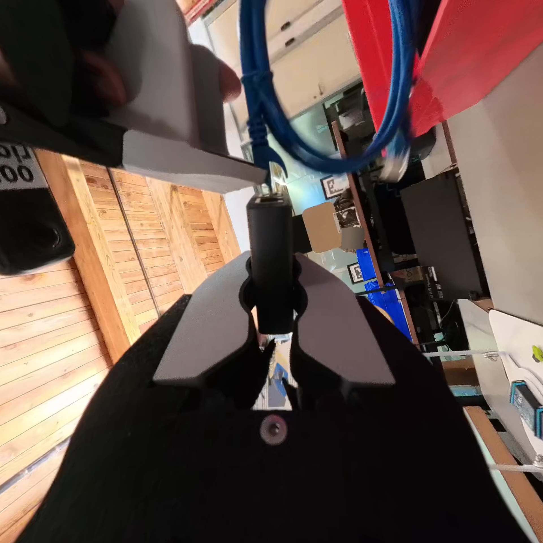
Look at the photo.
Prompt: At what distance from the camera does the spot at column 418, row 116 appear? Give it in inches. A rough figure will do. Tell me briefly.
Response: About 8 inches from the camera.

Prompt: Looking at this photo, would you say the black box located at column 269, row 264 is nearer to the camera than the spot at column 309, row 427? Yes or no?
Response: No

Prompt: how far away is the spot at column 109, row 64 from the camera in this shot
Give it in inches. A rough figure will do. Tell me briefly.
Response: Its depth is about 3 inches.

